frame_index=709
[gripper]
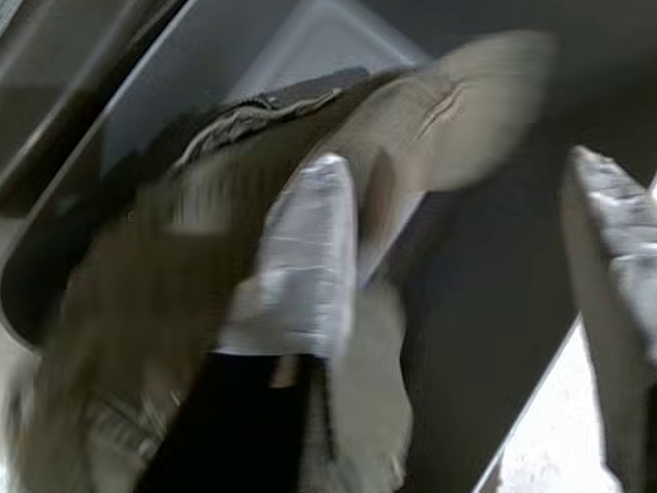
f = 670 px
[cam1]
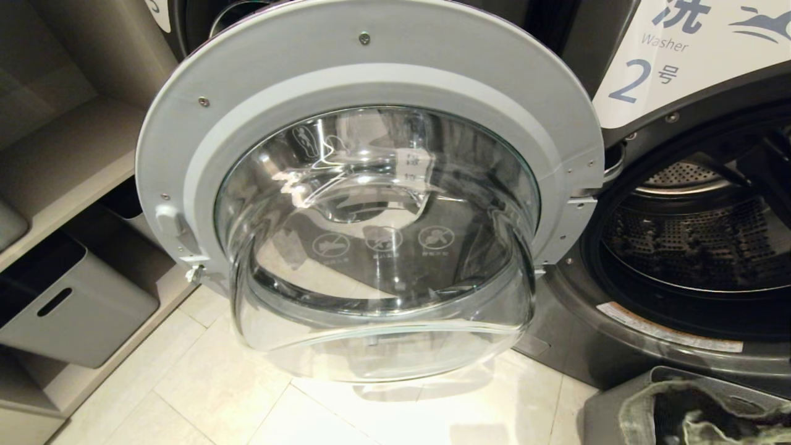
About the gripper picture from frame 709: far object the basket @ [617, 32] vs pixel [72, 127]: the basket @ [617, 32]
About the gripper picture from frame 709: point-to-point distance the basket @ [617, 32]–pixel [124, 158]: 329 millimeters
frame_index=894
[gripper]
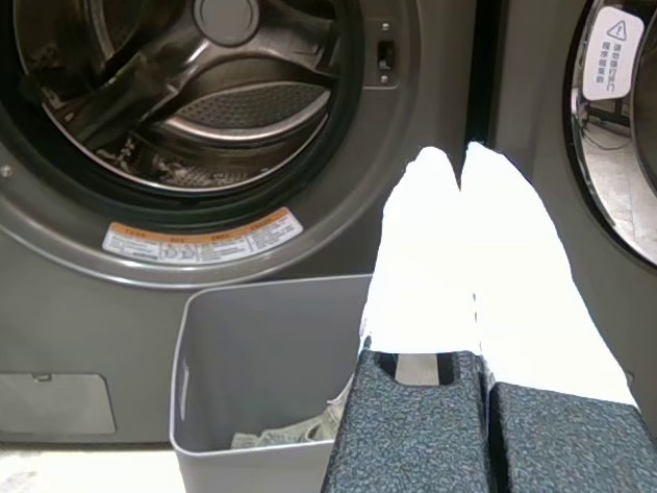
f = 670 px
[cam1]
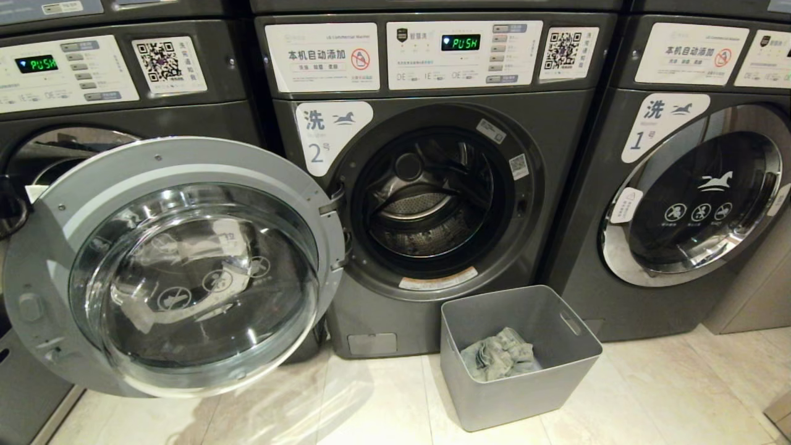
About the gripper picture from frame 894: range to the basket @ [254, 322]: 864 millimeters
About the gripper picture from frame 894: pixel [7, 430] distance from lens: 993 millimeters
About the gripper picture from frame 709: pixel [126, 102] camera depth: 336 millimeters
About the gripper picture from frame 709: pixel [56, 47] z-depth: 297 millimeters
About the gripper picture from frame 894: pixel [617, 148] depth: 736 millimeters
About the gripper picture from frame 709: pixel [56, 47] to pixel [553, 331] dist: 282 millimeters
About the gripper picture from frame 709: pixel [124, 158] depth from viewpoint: 370 millimeters
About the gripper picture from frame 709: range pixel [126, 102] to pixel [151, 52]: 28 millimeters
